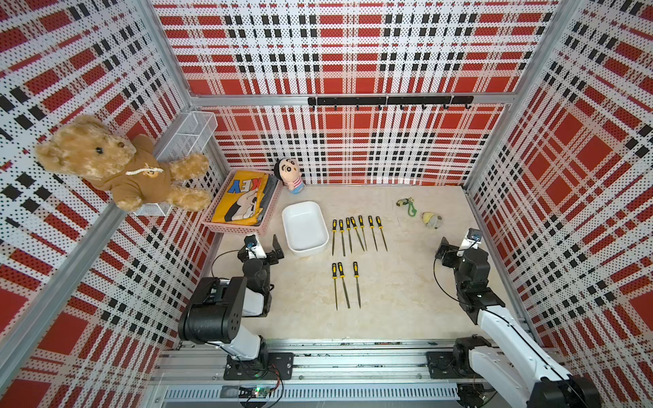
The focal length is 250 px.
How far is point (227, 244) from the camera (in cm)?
103.8
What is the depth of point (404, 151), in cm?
115.4
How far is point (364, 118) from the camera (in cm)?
100.7
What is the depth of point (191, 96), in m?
0.894
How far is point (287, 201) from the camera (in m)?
1.183
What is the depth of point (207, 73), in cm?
85.9
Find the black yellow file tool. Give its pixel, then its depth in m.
(334, 224), 1.081 m
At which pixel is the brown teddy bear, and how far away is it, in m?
(135, 176), 0.559 m
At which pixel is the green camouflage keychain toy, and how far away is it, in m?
(407, 201), 1.157 m
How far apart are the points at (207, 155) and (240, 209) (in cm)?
28.0
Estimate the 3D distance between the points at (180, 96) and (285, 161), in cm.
44.1
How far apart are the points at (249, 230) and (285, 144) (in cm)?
40.2
